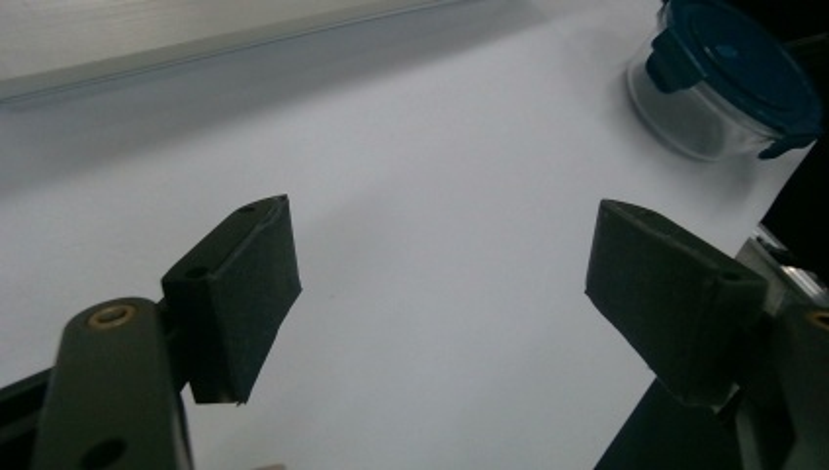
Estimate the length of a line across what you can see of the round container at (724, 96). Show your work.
Physical span ≈ 12.3 cm
Edge pixels: (686, 153), (765, 34)
Apparent span = √((765 − 686)² + (153 − 34)²) = 143 px
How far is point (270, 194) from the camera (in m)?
0.212
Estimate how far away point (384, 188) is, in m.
0.238
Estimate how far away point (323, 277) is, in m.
0.201
